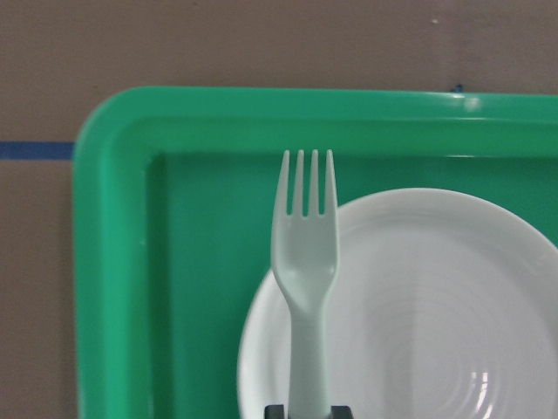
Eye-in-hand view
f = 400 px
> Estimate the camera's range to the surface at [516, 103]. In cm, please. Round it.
around 19 centimetres
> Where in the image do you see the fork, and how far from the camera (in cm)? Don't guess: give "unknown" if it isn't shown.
[303, 262], 15 centimetres
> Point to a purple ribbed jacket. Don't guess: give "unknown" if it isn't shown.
unknown
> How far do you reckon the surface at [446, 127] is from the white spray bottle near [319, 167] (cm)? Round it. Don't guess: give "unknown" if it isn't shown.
unknown
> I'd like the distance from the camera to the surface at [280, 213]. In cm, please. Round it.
around 17 centimetres
